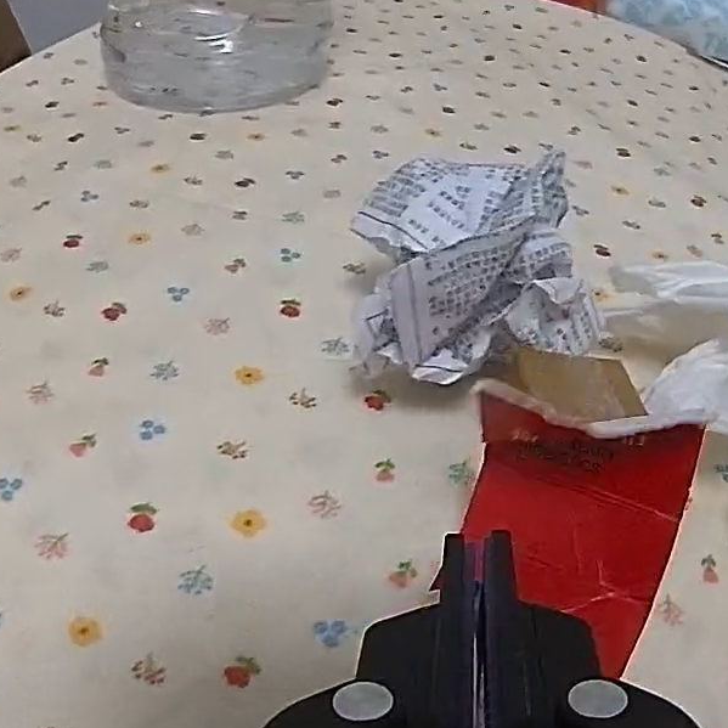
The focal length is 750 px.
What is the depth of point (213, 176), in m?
0.283
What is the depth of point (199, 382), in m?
0.203
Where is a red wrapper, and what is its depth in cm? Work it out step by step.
Pixel: (581, 495)
Edges: (463, 522), (669, 554)
Size in pixels = √((669 - 463)² + (554 - 522)²) = 208 px
True size ≈ 4.7 cm
Depth = focal length × true size / size in pixels = 750 × 4.7 / 208 = 16.9 cm
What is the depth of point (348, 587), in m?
0.166
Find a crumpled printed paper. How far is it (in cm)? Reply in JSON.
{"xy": [469, 270], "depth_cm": 19.3}
